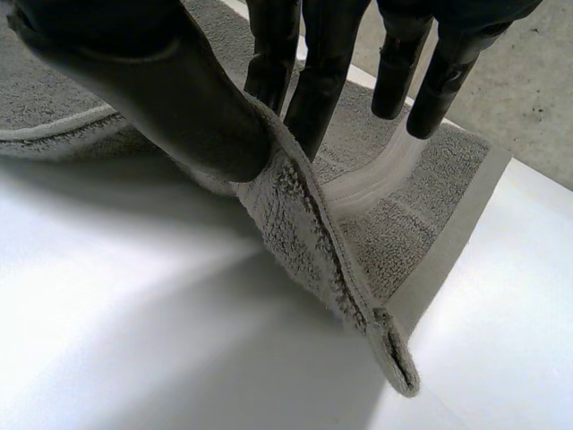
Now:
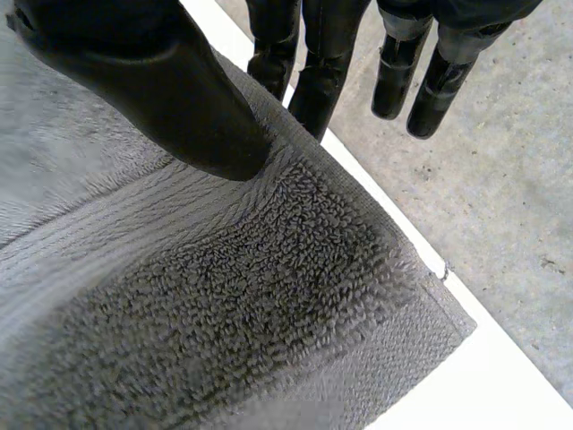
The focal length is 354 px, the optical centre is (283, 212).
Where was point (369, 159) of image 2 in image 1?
[468, 118]
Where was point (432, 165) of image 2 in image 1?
[543, 104]
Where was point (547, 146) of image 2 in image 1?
out of view
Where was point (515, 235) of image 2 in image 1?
out of view
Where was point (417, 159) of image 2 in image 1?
[524, 103]
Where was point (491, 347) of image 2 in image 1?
out of view
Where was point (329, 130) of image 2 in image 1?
hidden
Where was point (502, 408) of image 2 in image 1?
out of view
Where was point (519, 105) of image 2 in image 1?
out of view
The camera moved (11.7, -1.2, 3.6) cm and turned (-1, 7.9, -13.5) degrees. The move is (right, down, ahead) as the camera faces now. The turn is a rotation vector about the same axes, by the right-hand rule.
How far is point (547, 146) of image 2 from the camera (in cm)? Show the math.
In image 1: out of view, so can't triangulate
Depth ≈ 45.7 cm
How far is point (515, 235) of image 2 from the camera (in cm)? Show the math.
In image 1: out of view, so can't triangulate
Depth ≈ 48.8 cm
